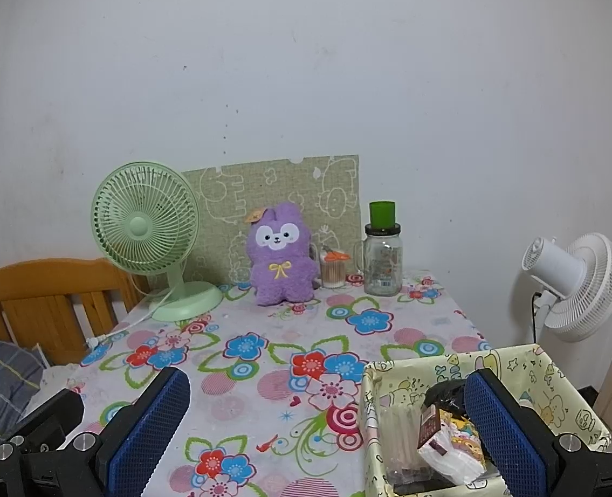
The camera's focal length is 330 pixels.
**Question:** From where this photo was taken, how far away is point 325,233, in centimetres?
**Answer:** 78.4 centimetres

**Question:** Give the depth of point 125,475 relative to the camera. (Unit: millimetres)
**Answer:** 58 millimetres

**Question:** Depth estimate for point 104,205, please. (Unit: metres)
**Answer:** 0.533 metres

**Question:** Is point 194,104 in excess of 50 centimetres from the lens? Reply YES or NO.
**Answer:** YES

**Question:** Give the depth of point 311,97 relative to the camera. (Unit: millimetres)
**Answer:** 698 millimetres

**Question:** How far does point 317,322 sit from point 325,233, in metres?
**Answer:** 0.259 metres

